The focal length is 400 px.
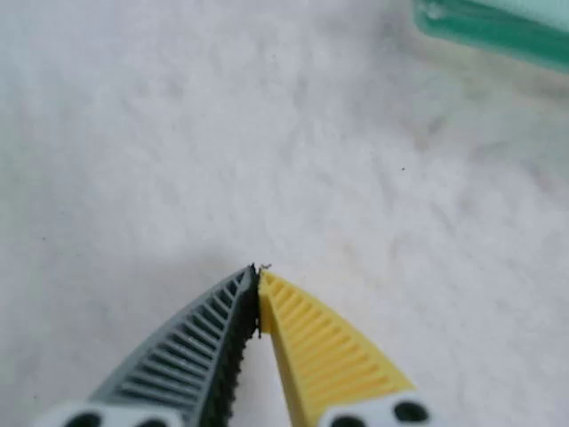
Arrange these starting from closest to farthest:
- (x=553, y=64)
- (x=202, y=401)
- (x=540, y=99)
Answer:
1. (x=202, y=401)
2. (x=553, y=64)
3. (x=540, y=99)

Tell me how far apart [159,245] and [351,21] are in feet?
0.375

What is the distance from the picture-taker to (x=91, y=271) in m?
0.155

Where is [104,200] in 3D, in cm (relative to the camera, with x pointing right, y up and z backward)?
(-7.1, 0.5, -15.9)

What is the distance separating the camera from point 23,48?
173 millimetres

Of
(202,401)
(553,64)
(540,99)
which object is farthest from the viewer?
(540,99)

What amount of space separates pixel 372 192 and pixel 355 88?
4.1 centimetres

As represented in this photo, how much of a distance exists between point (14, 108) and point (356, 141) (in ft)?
0.470

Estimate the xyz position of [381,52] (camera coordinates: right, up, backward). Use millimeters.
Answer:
(37, 62, -155)

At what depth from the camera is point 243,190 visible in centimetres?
15.2

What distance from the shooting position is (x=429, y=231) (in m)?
0.143

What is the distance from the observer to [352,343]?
3.87 inches

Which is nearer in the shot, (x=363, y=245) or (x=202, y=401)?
(x=202, y=401)

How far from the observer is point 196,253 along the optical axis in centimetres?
15.1

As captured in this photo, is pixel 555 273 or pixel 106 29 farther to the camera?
pixel 106 29

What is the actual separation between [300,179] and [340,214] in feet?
0.065

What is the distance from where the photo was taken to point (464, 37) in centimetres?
12.8

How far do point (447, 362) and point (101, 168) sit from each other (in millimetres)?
147

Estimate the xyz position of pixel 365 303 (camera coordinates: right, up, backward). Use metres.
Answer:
(0.028, -0.032, -0.142)

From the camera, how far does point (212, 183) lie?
154 millimetres

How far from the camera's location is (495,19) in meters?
0.118

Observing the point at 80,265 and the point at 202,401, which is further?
the point at 80,265
